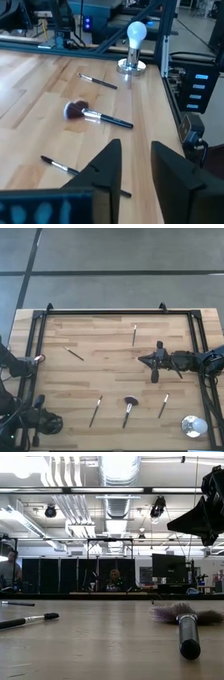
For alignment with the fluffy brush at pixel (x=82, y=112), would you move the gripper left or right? Left.
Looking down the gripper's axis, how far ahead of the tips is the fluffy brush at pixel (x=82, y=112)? Looks like 30.8 centimeters.
